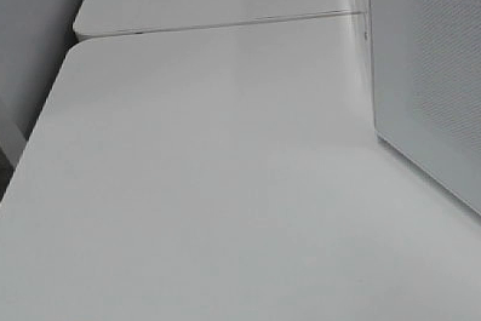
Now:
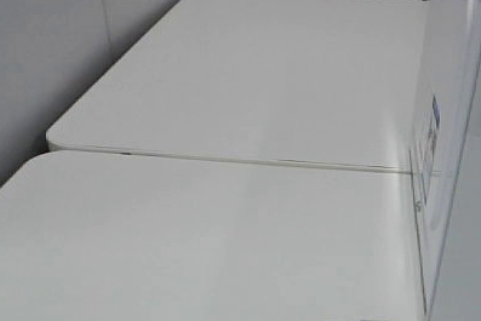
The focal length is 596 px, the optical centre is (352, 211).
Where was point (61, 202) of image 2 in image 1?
[104, 77]
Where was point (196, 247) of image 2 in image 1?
[212, 92]
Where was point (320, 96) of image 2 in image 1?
out of view
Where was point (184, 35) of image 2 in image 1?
out of view
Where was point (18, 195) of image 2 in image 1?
[71, 77]
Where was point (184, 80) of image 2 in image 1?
out of view
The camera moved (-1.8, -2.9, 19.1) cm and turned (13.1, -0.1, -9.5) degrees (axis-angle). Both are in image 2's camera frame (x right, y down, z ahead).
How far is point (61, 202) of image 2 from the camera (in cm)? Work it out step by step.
In image 1: (104, 77)
Lens distortion: small
Without the rotation = (104, 77) rotated by (-13.1, 0.1, 9.5) degrees = (127, 177)
Parallax in x = 127 - 61 = 66 px
Pixels from centre = 127 - 352 = -225 px
Depth = (focal length * move right - pixels from centre * move ahead) / parallax = (596 * (-1.8) - (-225) * 19.1) / 66 = (-1072.8 - (-4297.5)) / 66 = 3224.7 / 66 = 48.9 cm
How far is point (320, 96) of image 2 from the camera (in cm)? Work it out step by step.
In image 1: out of view, so can't triangulate
Depth ~ 66.7 cm
